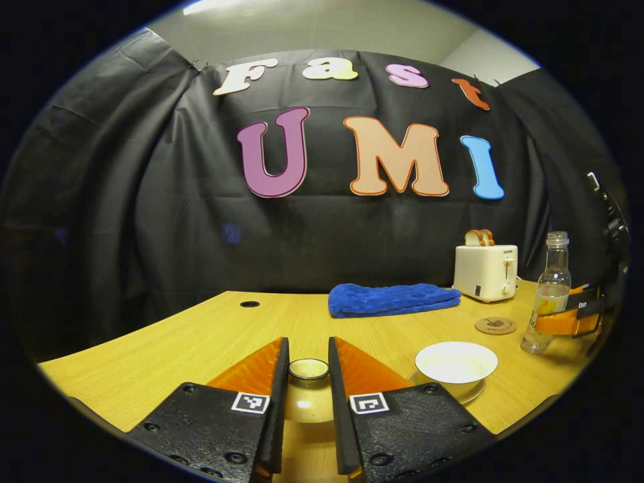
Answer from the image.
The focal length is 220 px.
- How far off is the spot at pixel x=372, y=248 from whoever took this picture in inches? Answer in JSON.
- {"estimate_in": 26}
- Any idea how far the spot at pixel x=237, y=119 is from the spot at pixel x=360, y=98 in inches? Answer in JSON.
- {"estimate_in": 19}
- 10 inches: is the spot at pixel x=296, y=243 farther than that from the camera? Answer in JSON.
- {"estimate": true}
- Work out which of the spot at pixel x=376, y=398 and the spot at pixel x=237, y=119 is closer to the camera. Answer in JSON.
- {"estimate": "spot at pixel x=376, y=398"}
